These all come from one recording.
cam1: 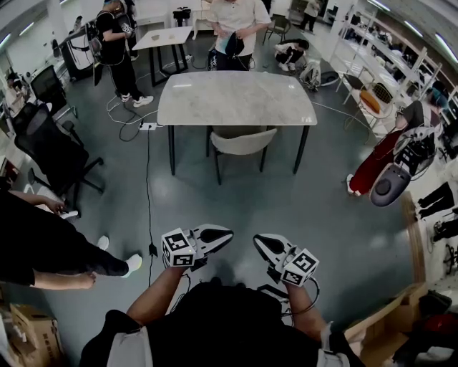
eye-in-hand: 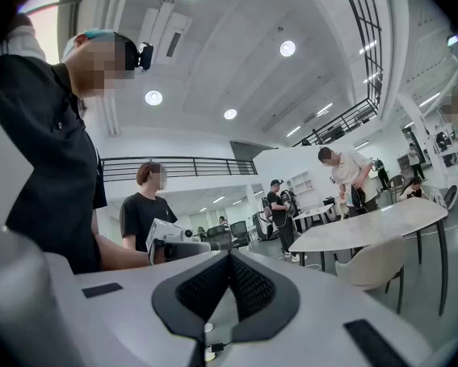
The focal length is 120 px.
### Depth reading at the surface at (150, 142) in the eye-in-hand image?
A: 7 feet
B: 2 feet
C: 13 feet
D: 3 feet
C

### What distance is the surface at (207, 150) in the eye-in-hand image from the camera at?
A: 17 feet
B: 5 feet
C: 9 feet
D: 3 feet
A

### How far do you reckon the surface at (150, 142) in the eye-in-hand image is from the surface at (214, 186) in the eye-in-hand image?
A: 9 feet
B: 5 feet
A

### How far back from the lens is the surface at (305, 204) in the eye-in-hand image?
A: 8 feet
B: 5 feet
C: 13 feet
C

